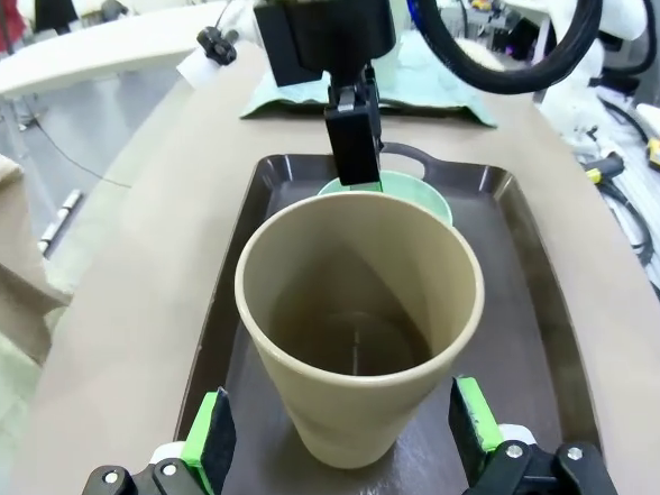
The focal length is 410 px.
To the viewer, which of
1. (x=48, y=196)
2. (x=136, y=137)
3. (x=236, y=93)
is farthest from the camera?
(x=136, y=137)

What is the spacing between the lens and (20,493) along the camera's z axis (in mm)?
199

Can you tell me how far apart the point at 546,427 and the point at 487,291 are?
130mm

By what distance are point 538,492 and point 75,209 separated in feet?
7.142

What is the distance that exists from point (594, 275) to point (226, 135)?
18.99 inches

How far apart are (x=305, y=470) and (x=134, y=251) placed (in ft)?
0.880

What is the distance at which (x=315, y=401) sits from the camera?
13.0cm

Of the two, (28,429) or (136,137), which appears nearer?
(28,429)

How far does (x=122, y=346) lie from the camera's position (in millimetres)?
300

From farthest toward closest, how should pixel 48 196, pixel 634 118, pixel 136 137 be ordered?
pixel 136 137, pixel 48 196, pixel 634 118

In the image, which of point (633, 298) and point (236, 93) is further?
point (236, 93)

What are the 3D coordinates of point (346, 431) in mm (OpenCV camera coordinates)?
(7, 73, 150)

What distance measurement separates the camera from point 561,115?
79.7 cm

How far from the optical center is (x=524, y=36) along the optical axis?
240.1cm

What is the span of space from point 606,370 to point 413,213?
26.1 centimetres

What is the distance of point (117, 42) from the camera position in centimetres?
105.6

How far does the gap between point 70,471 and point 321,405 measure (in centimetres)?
23.2

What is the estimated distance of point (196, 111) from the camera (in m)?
0.589

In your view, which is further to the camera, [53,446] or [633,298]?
[633,298]

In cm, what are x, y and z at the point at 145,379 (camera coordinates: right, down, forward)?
(-14.1, 10.1, 27.9)

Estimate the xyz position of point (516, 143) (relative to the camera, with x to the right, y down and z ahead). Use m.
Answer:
(0.268, -0.151, 0.532)

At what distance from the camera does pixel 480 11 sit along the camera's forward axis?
189.6cm

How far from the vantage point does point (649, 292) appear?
341 mm
